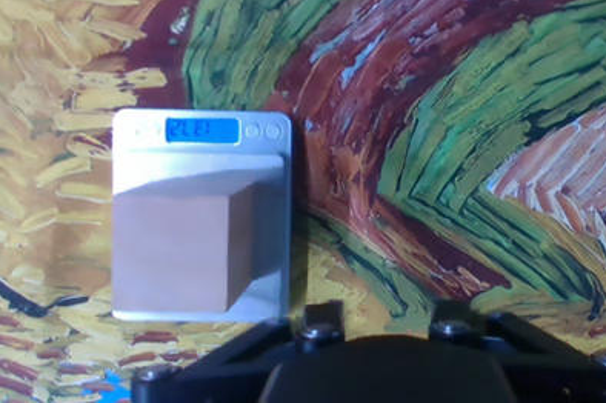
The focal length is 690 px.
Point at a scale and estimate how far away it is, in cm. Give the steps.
Pixel: (200, 159)
Edge pixels: (113, 215), (289, 215)
Size in pixels = 289 - 113 = 176 px
Physical size ≈ 10.0 cm
Depth = focal length · physical size / size in pixels = 690 · 10.0 / 176 = 39.2 cm
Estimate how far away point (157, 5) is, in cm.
41.5
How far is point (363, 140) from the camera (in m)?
0.413
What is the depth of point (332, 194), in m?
0.417
